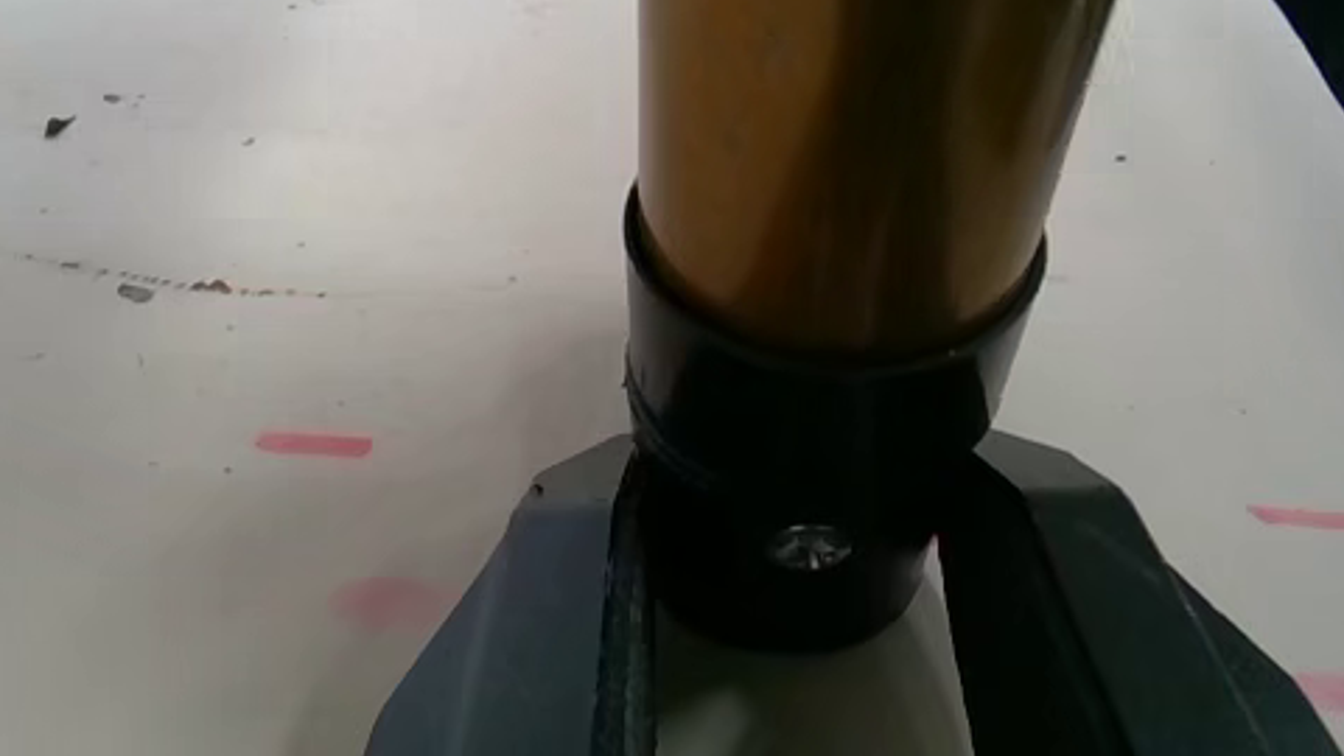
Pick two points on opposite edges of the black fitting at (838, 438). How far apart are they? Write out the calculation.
Real size ≈ 2.5 cm
Edges: (631, 411), (967, 455)
Apparent size = √((967 − 631)² + (455 − 411)²) = 339 px
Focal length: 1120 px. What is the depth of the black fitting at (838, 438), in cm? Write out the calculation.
Depth = focal length × real size ÷ apparent size = 1120 × 2.5 ÷ 339 = 8.3 cm
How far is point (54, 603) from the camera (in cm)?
9.6
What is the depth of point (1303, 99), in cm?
16.9
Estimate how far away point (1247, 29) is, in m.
0.182
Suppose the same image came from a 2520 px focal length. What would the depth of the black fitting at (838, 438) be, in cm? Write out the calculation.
Depth = focal length × real size ÷ apparent size = 2520 × 2.5 ÷ 339 = 18.6 cm
